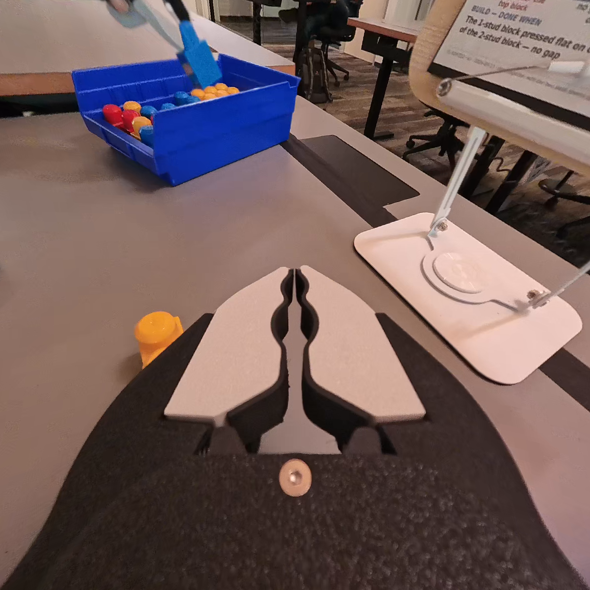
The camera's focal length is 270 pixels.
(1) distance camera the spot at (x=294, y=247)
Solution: It's about 13.2 inches away.
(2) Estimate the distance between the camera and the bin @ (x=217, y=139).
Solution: It's 15.8 inches away.
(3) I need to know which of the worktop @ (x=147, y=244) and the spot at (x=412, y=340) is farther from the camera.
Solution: The worktop @ (x=147, y=244) is further.
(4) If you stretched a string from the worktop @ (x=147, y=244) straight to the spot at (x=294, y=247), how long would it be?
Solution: Best guess: 6.9 inches.
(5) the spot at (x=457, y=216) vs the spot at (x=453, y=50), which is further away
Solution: Probably the spot at (x=457, y=216).
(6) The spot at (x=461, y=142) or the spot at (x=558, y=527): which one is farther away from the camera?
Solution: The spot at (x=461, y=142) is the more distant one.
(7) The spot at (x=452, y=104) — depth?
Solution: Close to 9.2 inches.
